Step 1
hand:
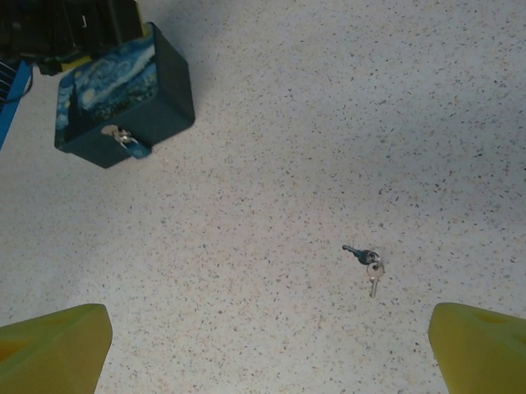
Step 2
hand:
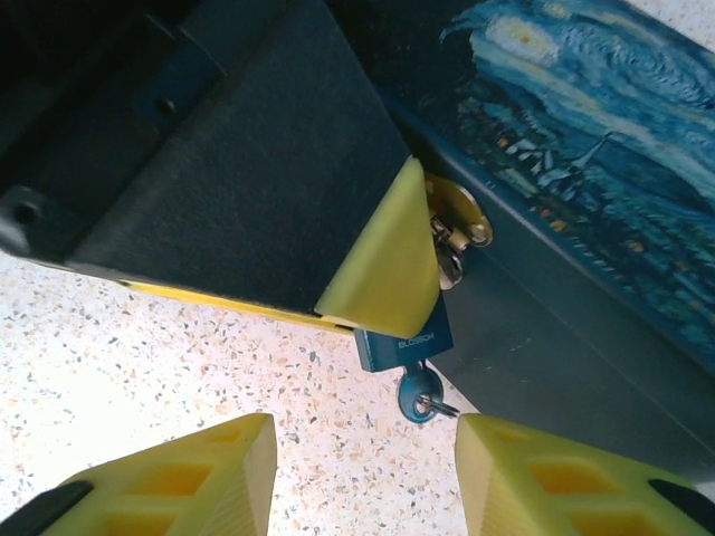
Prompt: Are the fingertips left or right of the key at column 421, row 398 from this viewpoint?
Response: left

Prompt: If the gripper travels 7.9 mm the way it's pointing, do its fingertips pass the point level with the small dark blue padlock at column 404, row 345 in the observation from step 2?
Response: No.

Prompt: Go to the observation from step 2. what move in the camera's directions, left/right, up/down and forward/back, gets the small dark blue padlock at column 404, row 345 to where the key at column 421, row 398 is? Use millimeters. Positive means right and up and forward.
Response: [+5, -14, +4]

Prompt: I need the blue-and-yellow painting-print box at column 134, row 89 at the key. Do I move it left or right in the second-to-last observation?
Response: right

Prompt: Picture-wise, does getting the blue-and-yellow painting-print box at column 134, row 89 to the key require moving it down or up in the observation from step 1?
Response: down

